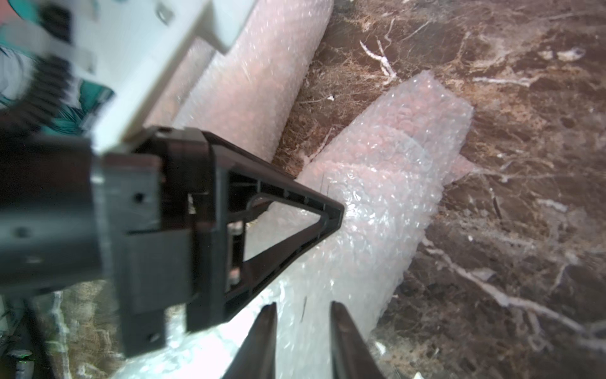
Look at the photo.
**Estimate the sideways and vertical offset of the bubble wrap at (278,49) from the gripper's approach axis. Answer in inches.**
1.0 inches left, then 4.6 inches up.

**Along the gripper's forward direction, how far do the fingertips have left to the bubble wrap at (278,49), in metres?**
0.209 metres.

